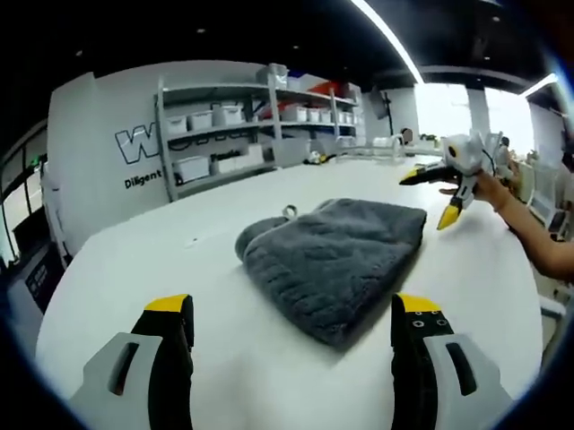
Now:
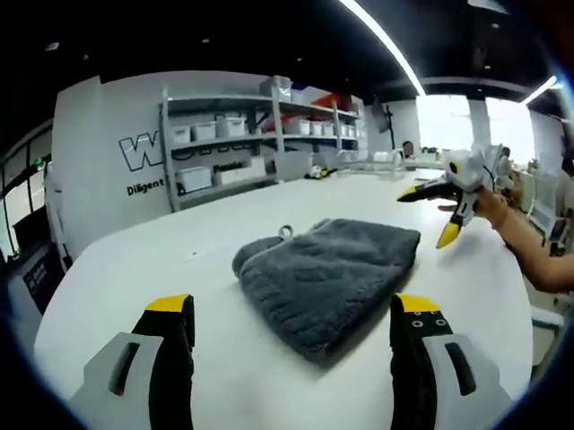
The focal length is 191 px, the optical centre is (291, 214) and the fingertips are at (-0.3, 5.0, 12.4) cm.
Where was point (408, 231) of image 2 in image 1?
[414, 210]
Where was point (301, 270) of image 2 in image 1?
[311, 249]
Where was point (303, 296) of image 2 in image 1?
[313, 275]
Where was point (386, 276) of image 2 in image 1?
[397, 253]
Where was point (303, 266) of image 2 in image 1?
[312, 244]
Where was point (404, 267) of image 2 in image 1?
[413, 245]
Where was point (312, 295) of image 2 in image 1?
[323, 274]
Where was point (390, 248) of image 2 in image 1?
[397, 227]
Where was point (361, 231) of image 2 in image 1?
[368, 210]
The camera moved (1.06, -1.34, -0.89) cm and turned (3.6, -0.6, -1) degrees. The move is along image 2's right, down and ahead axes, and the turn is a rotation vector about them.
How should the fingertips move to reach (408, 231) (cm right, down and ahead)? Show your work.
In image 1: (414, 210)
Lens distortion: too large to triangulate
Depth by eye ≈ 25.3 cm
Right of the camera ≈ 18.0 cm
Down from the camera ≈ 2.7 cm
Offset = (right, down, depth) - fingertips = (18.0, 2.7, 25.3) - (-0.3, 5.0, 12.4) = (18.3, -2.3, 12.9) cm
Between the fingers? no
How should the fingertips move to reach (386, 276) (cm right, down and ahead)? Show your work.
In image 1: (397, 253)
Lens distortion: too large to triangulate
Depth by eye ≈ 18.6 cm
Right of the camera ≈ 10.6 cm
Down from the camera ≈ 6.9 cm
Offset = (right, down, depth) - fingertips = (10.6, 6.9, 18.6) - (-0.3, 5.0, 12.4) = (10.9, 1.9, 6.2) cm
Between the fingers? no
